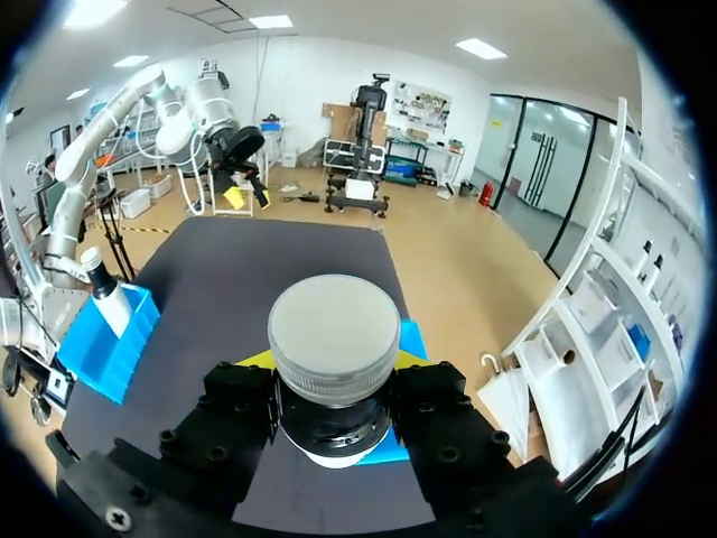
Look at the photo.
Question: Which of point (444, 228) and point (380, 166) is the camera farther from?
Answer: point (380, 166)

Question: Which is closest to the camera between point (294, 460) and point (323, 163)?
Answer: point (294, 460)

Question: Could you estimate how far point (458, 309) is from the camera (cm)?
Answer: approx. 162 cm

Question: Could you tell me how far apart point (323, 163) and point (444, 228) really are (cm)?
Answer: approx. 235 cm

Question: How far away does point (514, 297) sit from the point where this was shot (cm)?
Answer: approx. 181 cm

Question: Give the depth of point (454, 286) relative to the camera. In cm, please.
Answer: approx. 185 cm

